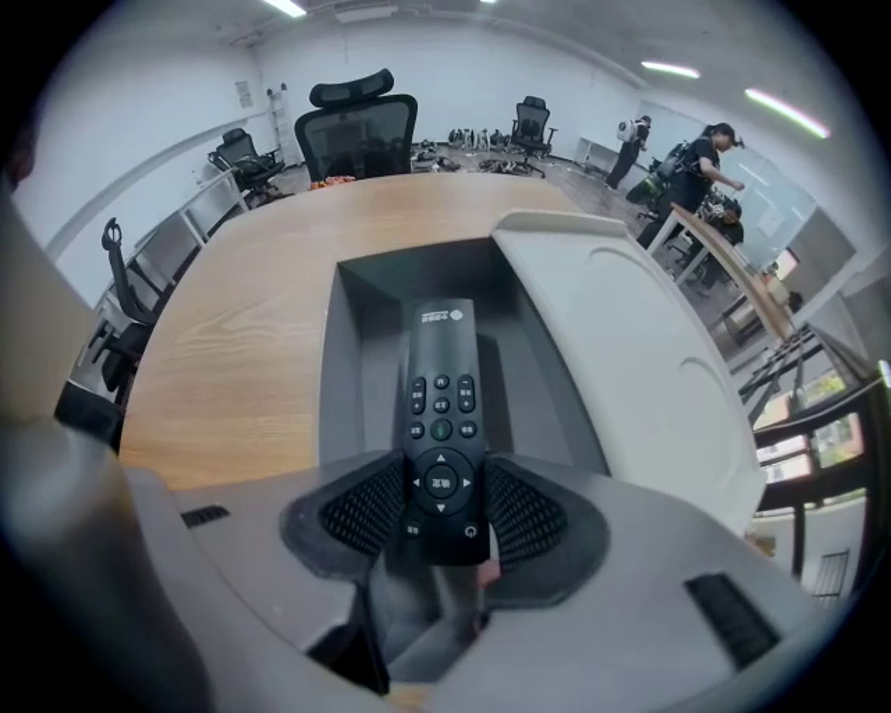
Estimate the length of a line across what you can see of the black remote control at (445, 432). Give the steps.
Real size: about 4.0 cm
Edge pixels: (404, 432), (483, 432)
Apparent size = 483 - 404 = 79 px
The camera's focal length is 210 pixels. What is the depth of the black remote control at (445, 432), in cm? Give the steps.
Distance = focal length * real size / apparent size = 210 * 4.0 / 79 = 10.6 cm
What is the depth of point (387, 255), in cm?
13.4
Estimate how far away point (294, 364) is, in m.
0.155
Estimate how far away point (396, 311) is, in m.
0.172
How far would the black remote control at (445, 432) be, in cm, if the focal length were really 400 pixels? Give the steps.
Distance = focal length * real size / apparent size = 400 * 4.0 / 79 = 20.3 cm
